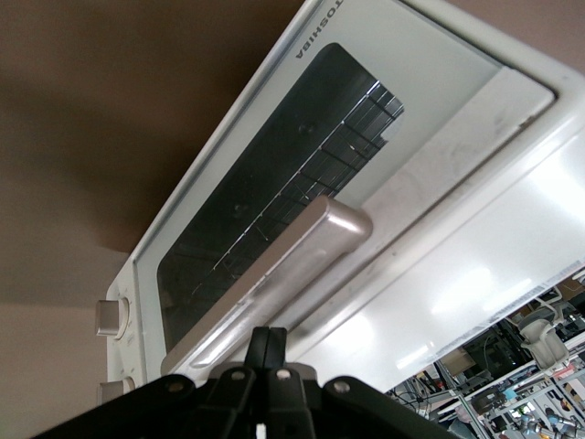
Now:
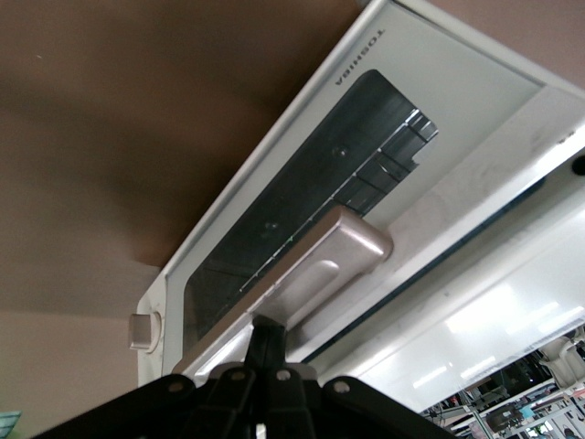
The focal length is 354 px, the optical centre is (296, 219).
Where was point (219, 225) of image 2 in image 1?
[184, 206]
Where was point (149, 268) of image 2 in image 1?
[116, 254]
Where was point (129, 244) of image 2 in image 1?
[94, 230]
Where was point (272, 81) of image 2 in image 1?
[233, 57]
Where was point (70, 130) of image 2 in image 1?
[20, 107]
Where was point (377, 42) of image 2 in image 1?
[335, 13]
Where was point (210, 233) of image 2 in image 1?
[176, 215]
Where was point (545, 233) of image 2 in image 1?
[486, 187]
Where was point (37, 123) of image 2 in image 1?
out of view
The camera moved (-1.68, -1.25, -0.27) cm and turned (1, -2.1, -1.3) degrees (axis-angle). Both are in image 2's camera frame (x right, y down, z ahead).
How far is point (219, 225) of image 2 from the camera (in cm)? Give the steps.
In image 1: (184, 206)
Lens distortion: small
Corrected for the turn = (184, 206) rotated by (-1, 2.1, 1.3) degrees = (198, 210)
Shift in x = 198 − 219 = -21 px
Pixels from centre = 198 − 296 = -98 px
Depth = (focal length × move right − pixels from centre × move ahead) ÷ shift = (354 × (-1.68) − (-98) × (-0.27)) ÷ (-21) = (-594.72 − 26.46) ÷ (-21) = -621.18 ÷ (-21) = 29.6 cm
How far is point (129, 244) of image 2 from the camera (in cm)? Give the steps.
In image 1: (94, 230)
Lens distortion: small
Corrected for the turn = (94, 230) rotated by (-1, 2.1, 1.3) degrees = (110, 232)
Shift in x = 110 − 129 = -19 px
Pixels from centre = 110 − 296 = -186 px
Depth = (focal length × move right − pixels from centre × move ahead) ÷ shift = (354 × (-1.68) − (-186) × (-0.27)) ÷ (-19) = (-594.72 − 50.22) ÷ (-19) = -644.94 ÷ (-19) = 33.9 cm
